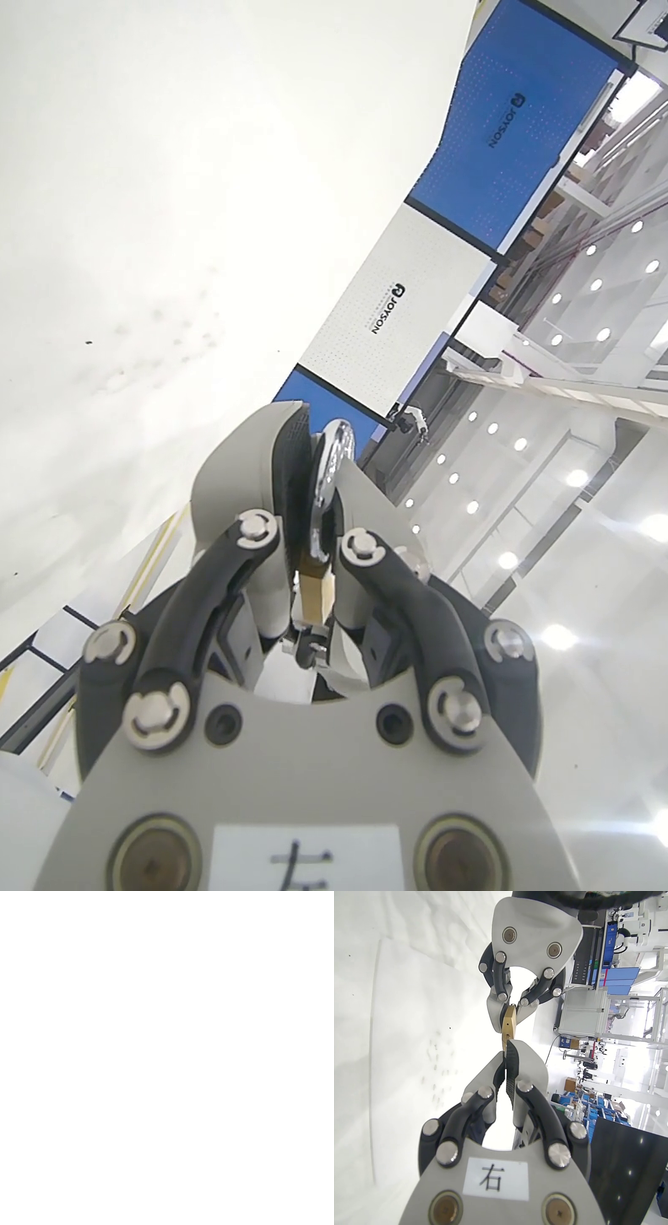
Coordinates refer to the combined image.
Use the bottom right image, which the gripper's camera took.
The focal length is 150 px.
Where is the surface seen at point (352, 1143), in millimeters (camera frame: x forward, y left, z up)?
(151, 165, -96)

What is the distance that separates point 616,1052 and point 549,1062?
3.703m

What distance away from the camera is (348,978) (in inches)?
4.87

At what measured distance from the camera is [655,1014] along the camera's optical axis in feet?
7.526

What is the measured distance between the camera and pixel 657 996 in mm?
2206

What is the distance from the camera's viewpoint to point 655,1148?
154.7cm

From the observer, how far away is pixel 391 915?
5.37 inches

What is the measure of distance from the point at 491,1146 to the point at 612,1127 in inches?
77.63

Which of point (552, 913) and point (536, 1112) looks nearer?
point (536, 1112)

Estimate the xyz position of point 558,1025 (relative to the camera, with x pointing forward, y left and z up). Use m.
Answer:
(3.136, -1.228, 0.694)

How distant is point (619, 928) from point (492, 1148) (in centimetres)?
434.4

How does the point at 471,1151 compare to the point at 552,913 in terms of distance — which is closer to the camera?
the point at 471,1151

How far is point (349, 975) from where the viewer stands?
12.4cm

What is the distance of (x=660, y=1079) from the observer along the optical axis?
459.0cm

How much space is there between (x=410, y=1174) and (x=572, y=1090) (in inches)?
222.95

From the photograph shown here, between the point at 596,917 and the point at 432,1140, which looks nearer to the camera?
the point at 432,1140

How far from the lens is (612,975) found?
4906 mm

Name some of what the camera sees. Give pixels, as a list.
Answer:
- brass lock [509,1025]
